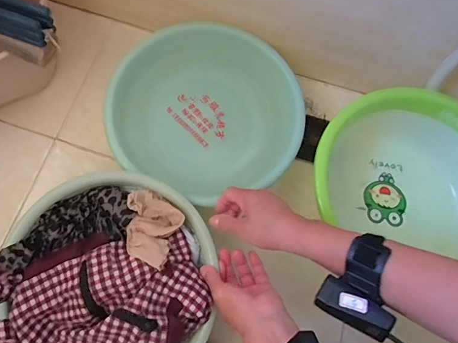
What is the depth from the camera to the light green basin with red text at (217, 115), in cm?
65.5
